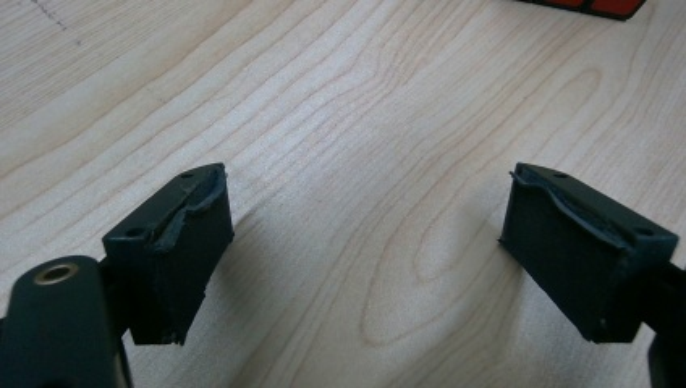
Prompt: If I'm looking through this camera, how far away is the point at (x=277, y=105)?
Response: It's about 13.2 centimeters away.

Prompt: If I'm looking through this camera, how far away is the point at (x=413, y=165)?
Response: It's about 12.3 centimeters away.

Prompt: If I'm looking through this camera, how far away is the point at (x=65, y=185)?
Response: It's about 11.9 centimeters away.

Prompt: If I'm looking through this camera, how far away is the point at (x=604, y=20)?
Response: It's about 15.0 centimeters away.

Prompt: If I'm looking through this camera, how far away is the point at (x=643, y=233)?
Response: It's about 6.6 centimeters away.

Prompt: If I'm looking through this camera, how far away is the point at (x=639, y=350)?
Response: It's about 9.2 centimeters away.

